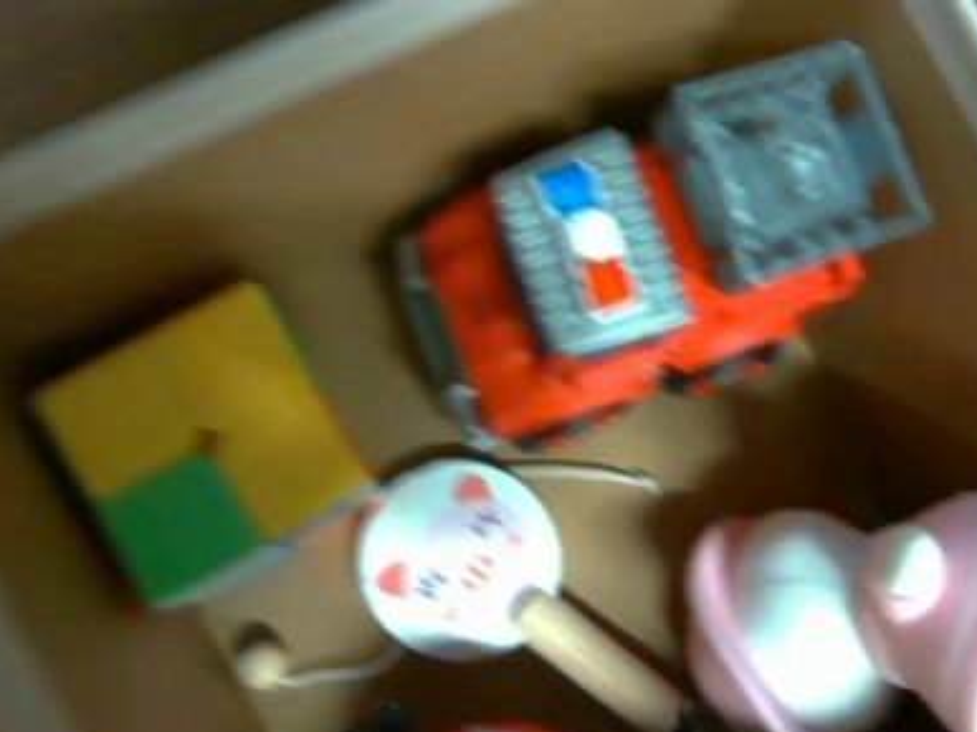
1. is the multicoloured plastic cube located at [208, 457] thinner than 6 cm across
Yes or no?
yes
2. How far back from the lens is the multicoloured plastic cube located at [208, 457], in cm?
approximately 15 cm
